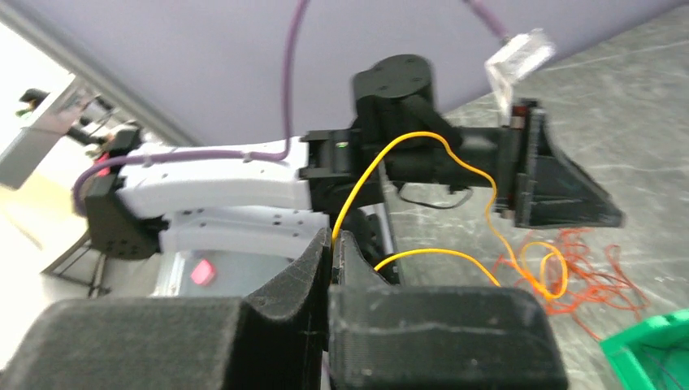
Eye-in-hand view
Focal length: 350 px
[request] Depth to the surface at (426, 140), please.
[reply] 309 millimeters
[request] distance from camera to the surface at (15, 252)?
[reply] 2030 millimeters
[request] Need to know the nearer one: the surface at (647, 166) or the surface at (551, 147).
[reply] the surface at (551, 147)
